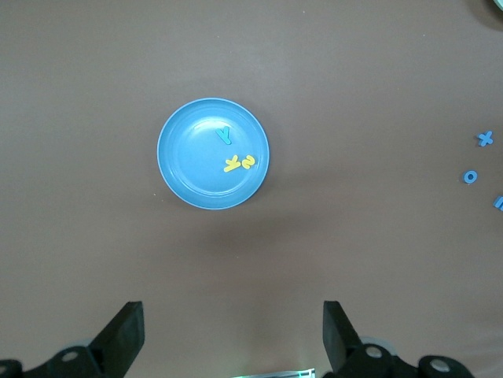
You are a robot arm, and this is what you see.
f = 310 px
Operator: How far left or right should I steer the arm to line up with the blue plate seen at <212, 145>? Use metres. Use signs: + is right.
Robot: -0.065
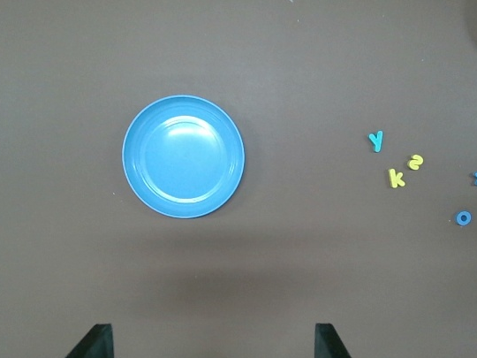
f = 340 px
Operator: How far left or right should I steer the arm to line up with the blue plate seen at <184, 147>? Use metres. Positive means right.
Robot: -0.078
